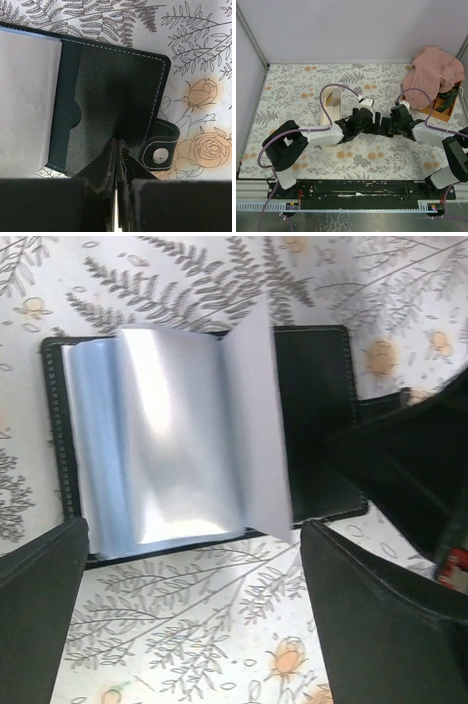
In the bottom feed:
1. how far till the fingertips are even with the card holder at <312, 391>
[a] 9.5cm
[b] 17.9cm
a
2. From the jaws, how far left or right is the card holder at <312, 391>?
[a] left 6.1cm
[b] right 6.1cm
b
